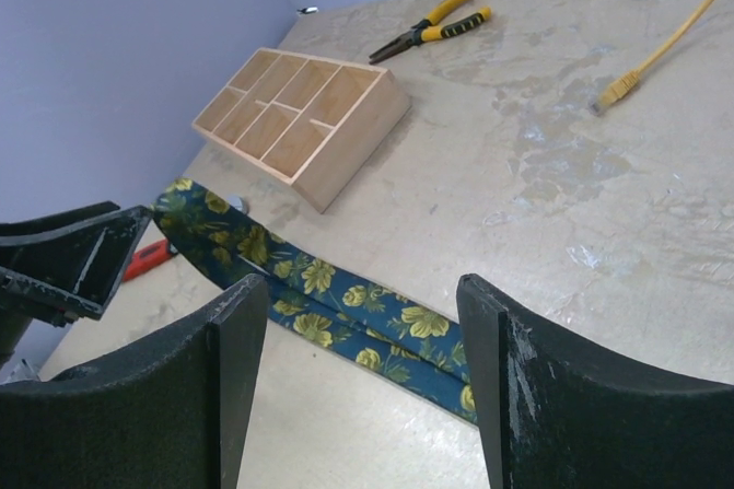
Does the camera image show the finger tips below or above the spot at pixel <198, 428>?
Above.
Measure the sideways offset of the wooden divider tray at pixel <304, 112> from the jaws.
Left: 6.8 cm.
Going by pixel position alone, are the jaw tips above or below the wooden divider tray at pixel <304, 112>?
Below.
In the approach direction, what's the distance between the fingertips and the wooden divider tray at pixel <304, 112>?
35.9 cm.
